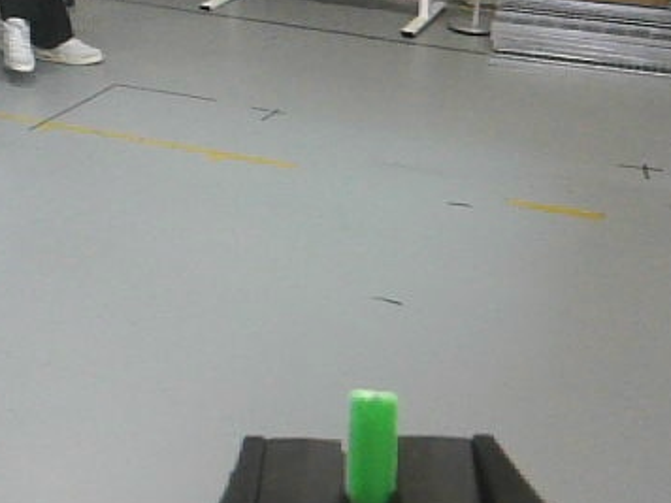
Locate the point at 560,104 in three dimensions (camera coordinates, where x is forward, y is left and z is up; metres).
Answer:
(3.553, -0.865, 0.566)

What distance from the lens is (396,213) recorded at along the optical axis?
2.63 meters

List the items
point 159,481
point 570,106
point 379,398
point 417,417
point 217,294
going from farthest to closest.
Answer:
point 570,106 → point 217,294 → point 417,417 → point 159,481 → point 379,398

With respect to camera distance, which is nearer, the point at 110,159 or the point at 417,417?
the point at 417,417

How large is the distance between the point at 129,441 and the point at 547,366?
0.88 m

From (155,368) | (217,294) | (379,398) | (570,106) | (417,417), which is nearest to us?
(379,398)

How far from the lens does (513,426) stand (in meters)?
1.79

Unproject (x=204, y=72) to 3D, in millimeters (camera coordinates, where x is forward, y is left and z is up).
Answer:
(3729, 521, 714)

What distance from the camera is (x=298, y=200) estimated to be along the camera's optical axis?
8.839 feet

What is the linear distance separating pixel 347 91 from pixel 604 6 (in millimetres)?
1372

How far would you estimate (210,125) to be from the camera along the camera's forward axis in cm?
320.5

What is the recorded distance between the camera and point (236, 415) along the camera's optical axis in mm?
1801

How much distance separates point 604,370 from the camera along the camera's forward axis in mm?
1983

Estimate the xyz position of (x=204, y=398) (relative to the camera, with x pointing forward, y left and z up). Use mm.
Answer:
(1846, 259, -292)

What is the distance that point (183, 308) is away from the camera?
7.047 ft

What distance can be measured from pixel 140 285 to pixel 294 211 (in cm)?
55.4

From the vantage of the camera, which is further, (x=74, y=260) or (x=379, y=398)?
(x=74, y=260)

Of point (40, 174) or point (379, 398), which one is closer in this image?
point (379, 398)

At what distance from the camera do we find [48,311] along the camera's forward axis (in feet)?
6.94

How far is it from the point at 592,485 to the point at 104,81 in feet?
8.40

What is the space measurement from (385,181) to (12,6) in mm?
1656

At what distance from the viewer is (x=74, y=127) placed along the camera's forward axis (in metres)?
3.14

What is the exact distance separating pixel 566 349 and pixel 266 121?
5.176 feet
